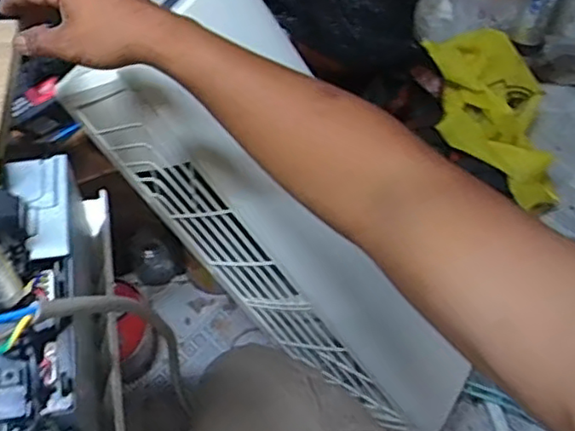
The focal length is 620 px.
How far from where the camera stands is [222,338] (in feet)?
4.10

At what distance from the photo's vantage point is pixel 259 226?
830mm

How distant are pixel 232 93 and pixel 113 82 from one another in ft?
1.01

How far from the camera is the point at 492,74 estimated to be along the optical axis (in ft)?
4.31

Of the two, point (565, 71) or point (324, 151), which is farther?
point (565, 71)

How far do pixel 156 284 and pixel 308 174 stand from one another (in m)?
0.85

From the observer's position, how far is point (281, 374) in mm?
661

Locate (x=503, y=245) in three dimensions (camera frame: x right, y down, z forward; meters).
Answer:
(0.120, 0.016, 0.368)

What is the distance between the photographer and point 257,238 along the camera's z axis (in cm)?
85.1

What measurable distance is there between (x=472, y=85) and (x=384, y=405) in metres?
0.66

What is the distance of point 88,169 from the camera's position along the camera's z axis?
3.137 feet

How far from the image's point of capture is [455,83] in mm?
1294

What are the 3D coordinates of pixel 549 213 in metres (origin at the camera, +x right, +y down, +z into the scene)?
(0.561, -0.009, 1.429)

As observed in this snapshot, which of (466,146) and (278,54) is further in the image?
(466,146)

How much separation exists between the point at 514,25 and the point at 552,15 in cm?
7.7

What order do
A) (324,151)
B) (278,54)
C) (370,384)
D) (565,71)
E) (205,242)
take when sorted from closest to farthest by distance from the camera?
(324,151), (278,54), (205,242), (370,384), (565,71)

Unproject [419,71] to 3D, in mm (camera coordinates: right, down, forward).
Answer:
(254, -280, 1231)

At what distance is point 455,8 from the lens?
1.42 metres

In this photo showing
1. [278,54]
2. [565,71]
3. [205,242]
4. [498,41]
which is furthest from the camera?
[565,71]

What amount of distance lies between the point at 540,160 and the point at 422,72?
13.40 inches

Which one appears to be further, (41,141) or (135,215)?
(135,215)

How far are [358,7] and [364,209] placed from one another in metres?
0.84

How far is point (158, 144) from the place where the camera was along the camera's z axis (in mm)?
783
